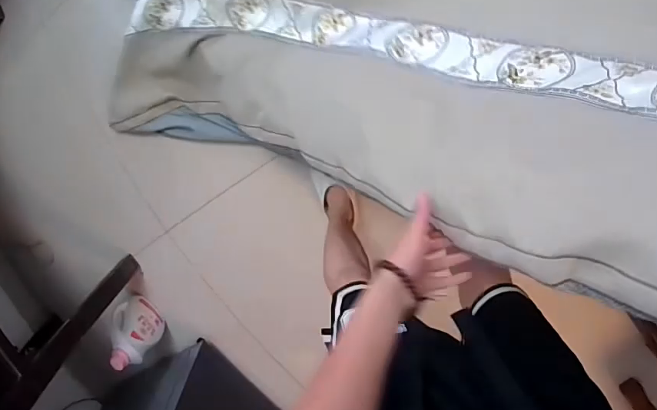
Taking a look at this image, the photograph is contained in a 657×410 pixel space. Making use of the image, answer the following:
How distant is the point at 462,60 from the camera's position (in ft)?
2.44

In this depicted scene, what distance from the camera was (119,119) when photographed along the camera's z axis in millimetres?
1323

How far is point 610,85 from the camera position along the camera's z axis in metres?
0.53

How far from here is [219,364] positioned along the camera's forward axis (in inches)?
63.05

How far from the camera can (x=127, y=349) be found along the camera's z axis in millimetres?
1352

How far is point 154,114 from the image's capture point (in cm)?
128.3

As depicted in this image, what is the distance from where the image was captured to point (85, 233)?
158.1cm

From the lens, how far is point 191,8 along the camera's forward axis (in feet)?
3.66

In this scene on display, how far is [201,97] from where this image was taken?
3.992 ft
